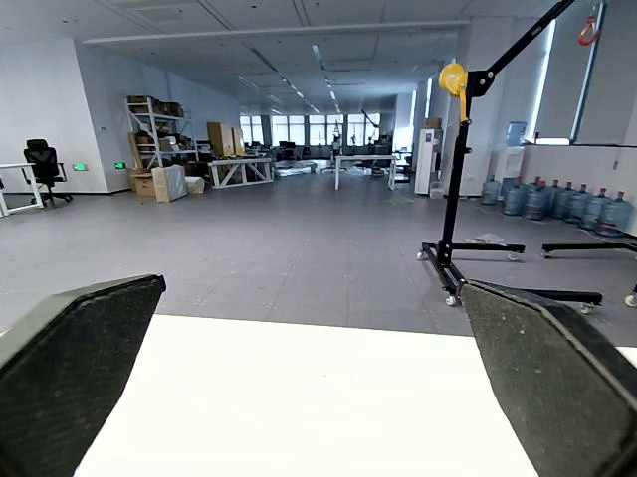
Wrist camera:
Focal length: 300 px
**Camera distance of point (383, 401), in mm? Digits only.**
315

**From where this photo was taken, how far away is point (261, 407), in mm? Digits only.**
310

**What is the depth value of point (457, 387), in mm? Digits only.**
334

**What's the depth of point (73, 366) in this frame, in mm? Digits only.**
65

